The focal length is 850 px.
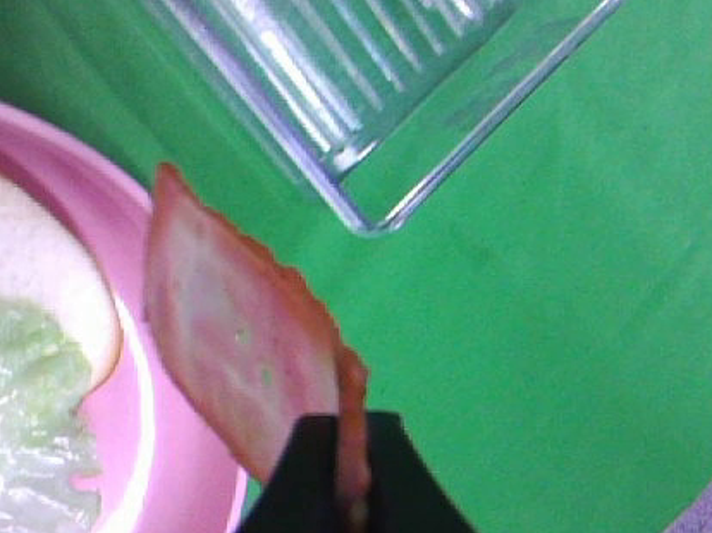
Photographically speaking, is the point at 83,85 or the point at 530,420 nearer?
the point at 83,85

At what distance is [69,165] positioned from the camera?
231mm

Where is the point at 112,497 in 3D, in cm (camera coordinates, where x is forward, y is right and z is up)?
(25.3, -7.2, -6.9)

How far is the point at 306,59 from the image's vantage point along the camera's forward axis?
284 mm

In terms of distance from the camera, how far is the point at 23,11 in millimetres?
243

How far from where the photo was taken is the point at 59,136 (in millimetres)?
219

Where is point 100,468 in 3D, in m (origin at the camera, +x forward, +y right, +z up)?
(0.239, -0.072, -0.057)

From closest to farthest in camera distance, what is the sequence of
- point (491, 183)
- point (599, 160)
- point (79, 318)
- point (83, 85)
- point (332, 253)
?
1. point (79, 318)
2. point (83, 85)
3. point (332, 253)
4. point (491, 183)
5. point (599, 160)

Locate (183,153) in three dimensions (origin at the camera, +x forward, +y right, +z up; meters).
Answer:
(0.268, -0.055, 0.036)

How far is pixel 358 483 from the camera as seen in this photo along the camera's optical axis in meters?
0.098

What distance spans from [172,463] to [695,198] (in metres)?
0.249

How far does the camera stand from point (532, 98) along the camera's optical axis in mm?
328

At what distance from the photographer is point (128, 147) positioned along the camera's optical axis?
260 millimetres

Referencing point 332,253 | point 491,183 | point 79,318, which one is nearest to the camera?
point 79,318

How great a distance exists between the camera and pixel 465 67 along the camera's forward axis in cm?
30.8

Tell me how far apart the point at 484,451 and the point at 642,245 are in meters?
0.111

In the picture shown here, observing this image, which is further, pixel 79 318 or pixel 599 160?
pixel 599 160

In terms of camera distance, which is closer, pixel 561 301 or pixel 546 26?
pixel 546 26

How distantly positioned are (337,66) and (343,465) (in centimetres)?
20.9

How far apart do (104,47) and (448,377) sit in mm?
170

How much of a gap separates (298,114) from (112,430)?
0.117 meters

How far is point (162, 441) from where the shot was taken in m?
0.262
